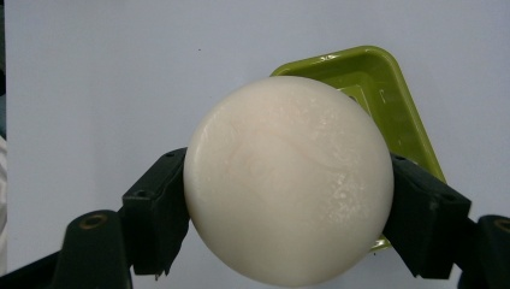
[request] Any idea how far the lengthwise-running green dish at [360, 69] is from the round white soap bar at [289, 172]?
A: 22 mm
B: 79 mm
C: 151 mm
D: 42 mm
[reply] C
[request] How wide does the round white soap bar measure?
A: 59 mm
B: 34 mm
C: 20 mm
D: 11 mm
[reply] A
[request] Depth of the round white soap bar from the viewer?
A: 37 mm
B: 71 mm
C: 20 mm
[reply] B
